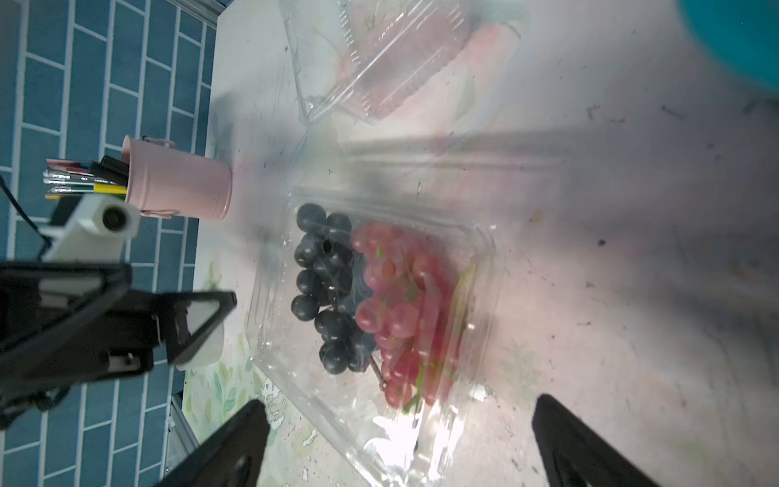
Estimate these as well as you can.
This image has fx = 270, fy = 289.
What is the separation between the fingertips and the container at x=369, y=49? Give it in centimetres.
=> 26.8 centimetres
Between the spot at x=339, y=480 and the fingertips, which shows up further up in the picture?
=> the fingertips
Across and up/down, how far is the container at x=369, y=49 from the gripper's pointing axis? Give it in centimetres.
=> 2.2 centimetres to the left, 12.9 centimetres up
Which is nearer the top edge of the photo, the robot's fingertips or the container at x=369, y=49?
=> the container at x=369, y=49
